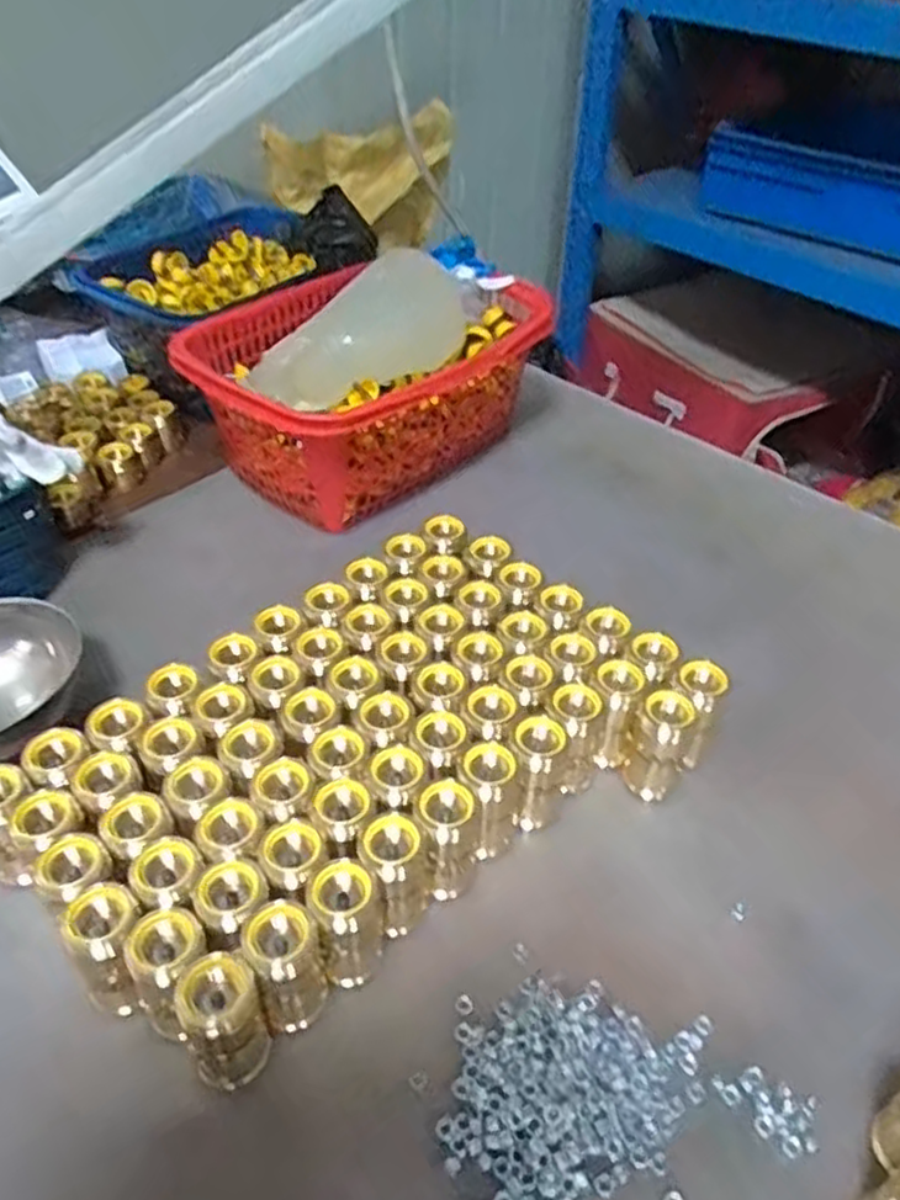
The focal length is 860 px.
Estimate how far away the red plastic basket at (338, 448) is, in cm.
71.0
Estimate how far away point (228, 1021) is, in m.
0.348
